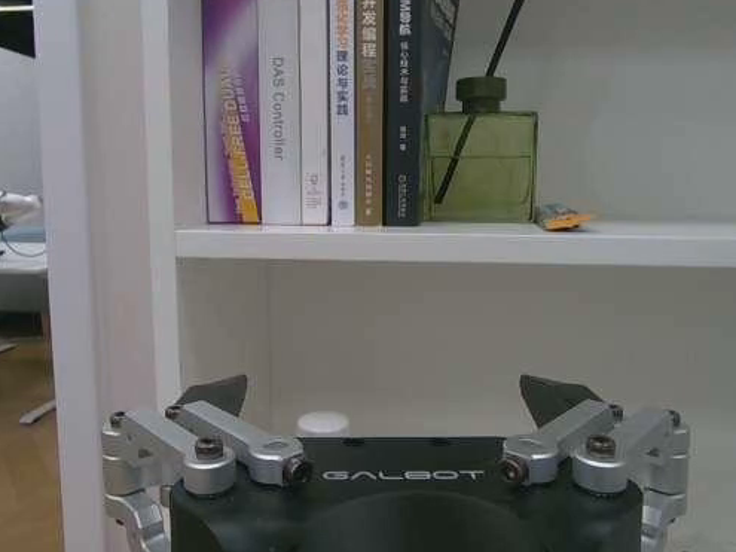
1. hey which is further back, the surface at (x=210, y=313) or the surface at (x=544, y=75)
surface at (x=544, y=75)
2. hey which is further back, the surface at (x=222, y=345) or the surface at (x=675, y=54)
surface at (x=675, y=54)
3. hey which is further back, the surface at (x=92, y=453) or the surface at (x=472, y=6)
surface at (x=92, y=453)
4. Need depth of the surface at (x=720, y=262) from the camera. Use centimetres.
35.8
5. what is distance between the surface at (x=222, y=345) and the surface at (x=210, y=313)
Use centimetres.
4.1
